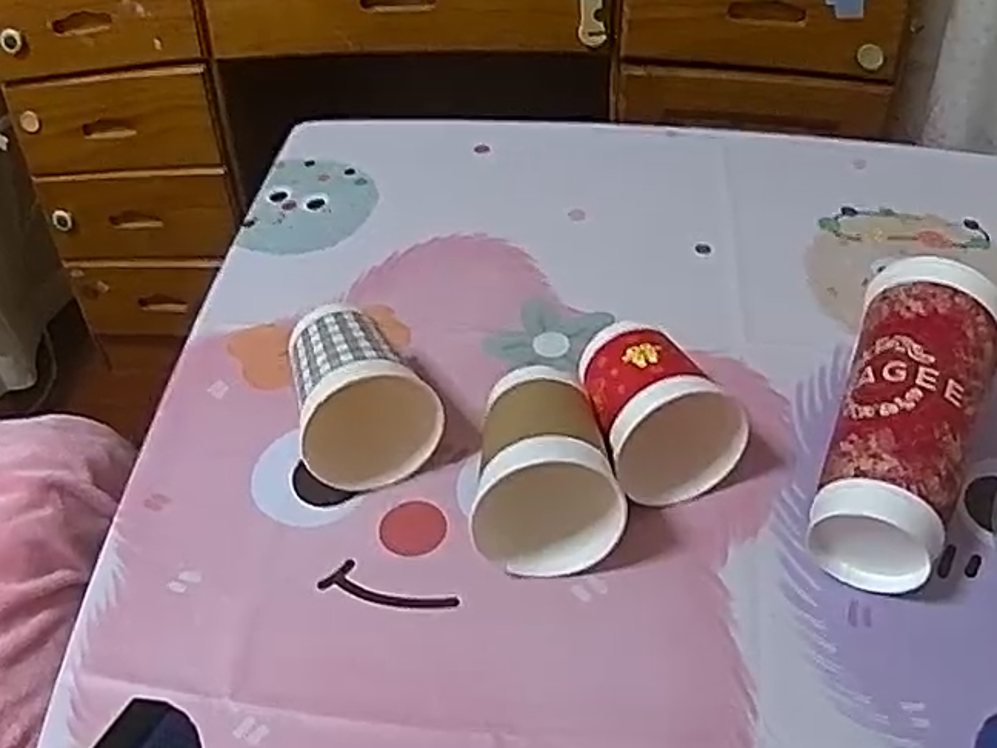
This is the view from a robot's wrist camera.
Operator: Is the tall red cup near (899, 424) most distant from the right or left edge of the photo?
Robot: left
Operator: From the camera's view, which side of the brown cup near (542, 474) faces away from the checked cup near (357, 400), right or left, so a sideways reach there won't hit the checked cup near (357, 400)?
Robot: right
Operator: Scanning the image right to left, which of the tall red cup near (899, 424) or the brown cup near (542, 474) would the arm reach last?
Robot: the brown cup
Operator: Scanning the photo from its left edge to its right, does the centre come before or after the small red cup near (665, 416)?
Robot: before
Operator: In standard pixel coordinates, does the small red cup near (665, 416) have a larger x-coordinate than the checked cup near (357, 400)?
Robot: yes
